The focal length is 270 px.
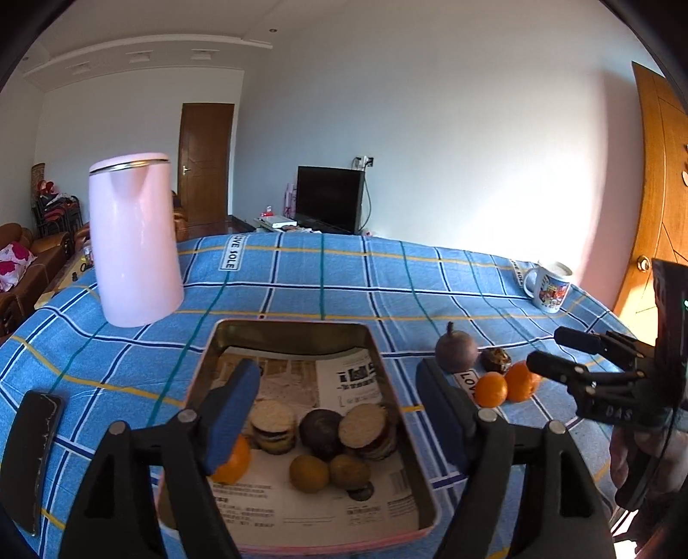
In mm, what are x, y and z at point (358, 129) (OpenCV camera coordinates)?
(162, -1219, 1668)

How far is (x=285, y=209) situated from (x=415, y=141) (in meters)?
1.508

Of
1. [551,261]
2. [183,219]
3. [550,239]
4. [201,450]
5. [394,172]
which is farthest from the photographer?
[183,219]

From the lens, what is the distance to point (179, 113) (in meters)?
2.739

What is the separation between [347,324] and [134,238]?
0.880ft

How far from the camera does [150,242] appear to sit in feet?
0.855

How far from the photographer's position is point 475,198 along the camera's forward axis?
1172mm

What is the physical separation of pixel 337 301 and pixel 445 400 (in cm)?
30.9

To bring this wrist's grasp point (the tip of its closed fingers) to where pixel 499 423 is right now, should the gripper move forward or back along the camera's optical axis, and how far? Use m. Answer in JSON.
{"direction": "back", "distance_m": 0.066}

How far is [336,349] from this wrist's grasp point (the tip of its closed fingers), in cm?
14.2

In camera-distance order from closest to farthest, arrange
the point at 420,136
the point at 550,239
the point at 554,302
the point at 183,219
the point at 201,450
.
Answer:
1. the point at 201,450
2. the point at 554,302
3. the point at 550,239
4. the point at 420,136
5. the point at 183,219

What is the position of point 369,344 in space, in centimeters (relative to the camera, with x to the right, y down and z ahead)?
(3.2, 4.8, 25.0)

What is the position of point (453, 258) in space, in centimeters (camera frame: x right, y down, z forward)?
(24.0, -7.4, 50.2)

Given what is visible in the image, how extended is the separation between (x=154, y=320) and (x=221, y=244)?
0.194 m

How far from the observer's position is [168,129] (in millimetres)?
2757

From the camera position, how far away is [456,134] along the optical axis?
113.6cm

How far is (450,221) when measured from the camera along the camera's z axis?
1324mm

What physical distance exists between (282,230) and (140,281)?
1.847 meters

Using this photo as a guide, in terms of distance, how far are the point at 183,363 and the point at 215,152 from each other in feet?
14.458

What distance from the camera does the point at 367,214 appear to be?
180.7 centimetres

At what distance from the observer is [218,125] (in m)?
3.289

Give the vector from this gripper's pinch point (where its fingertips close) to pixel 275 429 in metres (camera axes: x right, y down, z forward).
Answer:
(-0.040, 0.055, 0.024)

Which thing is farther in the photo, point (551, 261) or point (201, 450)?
point (551, 261)

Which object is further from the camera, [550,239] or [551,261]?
[550,239]

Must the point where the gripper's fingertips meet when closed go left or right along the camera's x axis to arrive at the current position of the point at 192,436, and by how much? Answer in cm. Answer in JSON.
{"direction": "left", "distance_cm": 4.4}

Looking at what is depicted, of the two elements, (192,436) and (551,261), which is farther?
(551,261)

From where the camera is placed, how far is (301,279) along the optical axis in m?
0.419
